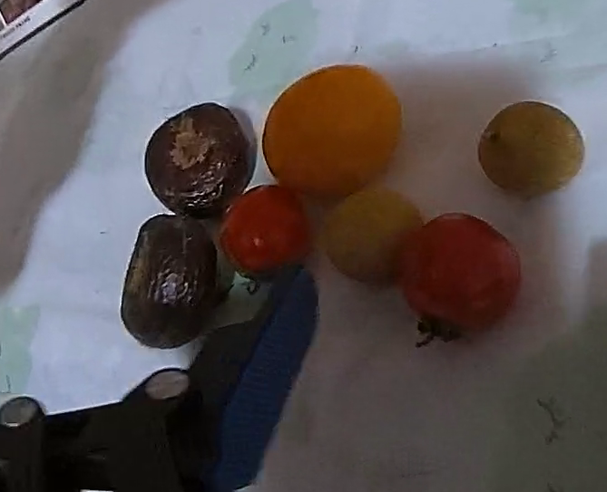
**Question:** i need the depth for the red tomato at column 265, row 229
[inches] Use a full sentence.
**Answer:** From the lens, the red tomato at column 265, row 229 is about 6 inches away.

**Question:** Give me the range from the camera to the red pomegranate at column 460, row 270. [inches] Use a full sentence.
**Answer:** Along the camera's viewing axis, the red pomegranate at column 460, row 270 is 5 inches out.

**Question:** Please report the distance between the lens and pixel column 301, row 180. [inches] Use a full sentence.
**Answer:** The camera sees pixel column 301, row 180 at a depth of 6 inches.

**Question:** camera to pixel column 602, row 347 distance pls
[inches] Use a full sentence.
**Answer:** The depth at pixel column 602, row 347 is 5 inches.

